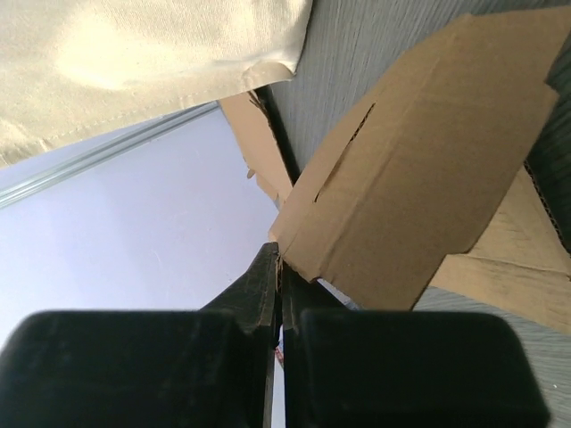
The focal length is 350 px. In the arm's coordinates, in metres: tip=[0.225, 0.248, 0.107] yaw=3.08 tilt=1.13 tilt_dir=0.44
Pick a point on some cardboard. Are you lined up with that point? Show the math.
Cardboard: pixel (403, 186)
Where the gripper would land, going straight down: (458, 162)
Gap right in the picture ~ 0.005 m (measured in the arm's xy plane; from this camera angle, the point appears left of the landing spot)
Gap up in the picture ~ 0.053 m (measured in the arm's xy plane; from this camera angle, the point appears below the landing spot)
Picture right, in the arm's axes = (cos(yaw), sin(yaw)) = (cos(3.08), sin(3.08)) = (-0.998, 0.062)
Picture up, in the arm's axes = (-sin(yaw), cos(yaw)) = (-0.062, -0.998)
Move = gap right * picture right + gap up * picture up = 0.005 * (-0.998, 0.062) + 0.053 * (-0.062, -0.998) = (-0.008, -0.053) m
New position = tip + move = (0.225, 0.248) + (-0.008, -0.053) = (0.217, 0.195) m
Length of the move = sqrt((-0.008)**2 + (-0.053)**2) = 0.054 m
Lined up (within 0.02 m)? 0.054 >= 0.02, so no
